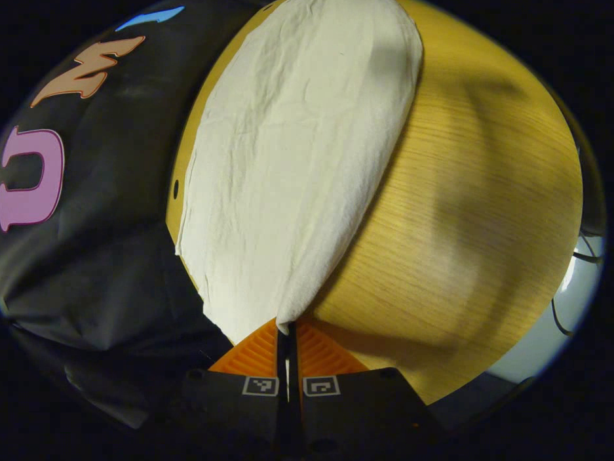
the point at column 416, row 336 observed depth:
8.4 centimetres
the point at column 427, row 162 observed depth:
8.2 centimetres
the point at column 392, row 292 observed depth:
9.6 centimetres
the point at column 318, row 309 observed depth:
12.9 centimetres
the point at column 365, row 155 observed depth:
9.7 centimetres
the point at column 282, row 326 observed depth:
11.6 centimetres
